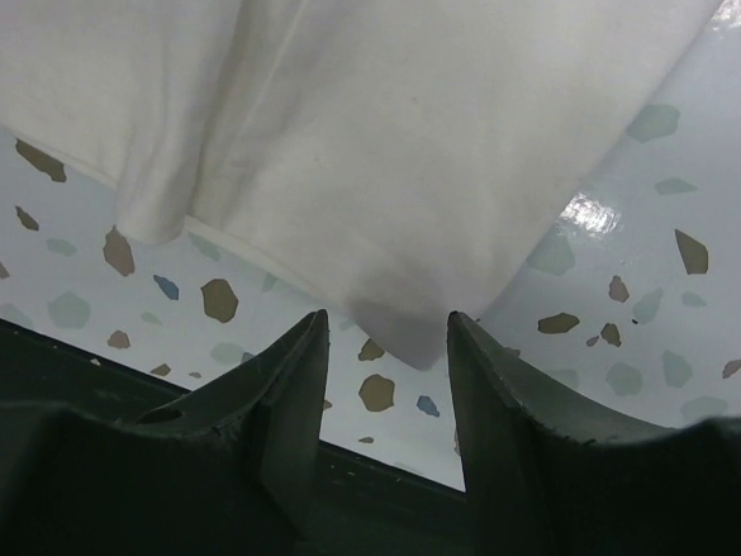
[request] The white cloth at (402,117) — how far ahead of the fingertips along the approach axis?
[reply] 4.7 cm
[request] How far should you strafe to line up with the white cloth at (402,117)?
[reply] 0.5 cm to the right
